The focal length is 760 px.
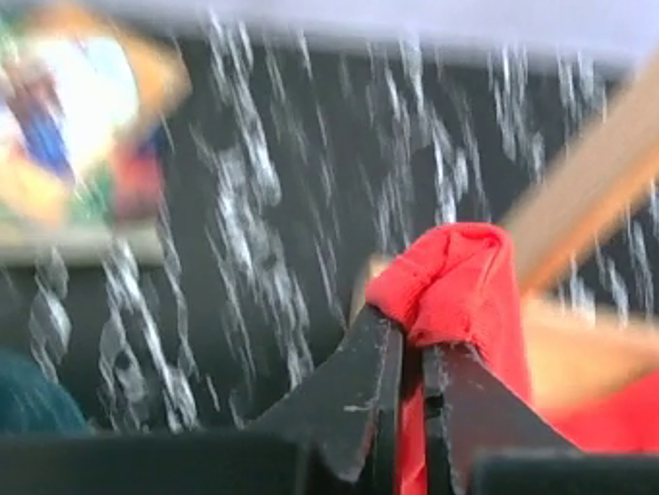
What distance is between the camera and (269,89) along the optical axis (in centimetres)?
80.0

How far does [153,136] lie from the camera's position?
0.701 m

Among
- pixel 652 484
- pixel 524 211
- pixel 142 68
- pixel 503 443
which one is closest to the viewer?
pixel 652 484

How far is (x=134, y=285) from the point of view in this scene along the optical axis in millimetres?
653

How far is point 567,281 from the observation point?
0.777 m

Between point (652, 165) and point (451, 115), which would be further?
point (451, 115)

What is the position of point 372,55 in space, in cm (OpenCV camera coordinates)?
(5.0, -22.4, 86.8)

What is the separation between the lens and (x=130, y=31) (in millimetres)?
789

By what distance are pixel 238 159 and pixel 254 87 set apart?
96mm

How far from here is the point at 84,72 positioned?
0.676 m

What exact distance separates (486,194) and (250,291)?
0.942 ft

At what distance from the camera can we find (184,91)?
0.769m

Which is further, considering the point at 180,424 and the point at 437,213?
the point at 437,213

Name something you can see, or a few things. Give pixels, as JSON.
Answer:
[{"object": "red cloth", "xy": [457, 285]}]

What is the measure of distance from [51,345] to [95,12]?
0.363 meters

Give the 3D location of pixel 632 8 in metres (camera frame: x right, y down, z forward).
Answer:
(0.389, -0.307, 0.914)

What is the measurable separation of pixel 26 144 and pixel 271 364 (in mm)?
264

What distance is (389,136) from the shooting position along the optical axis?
81.1 centimetres
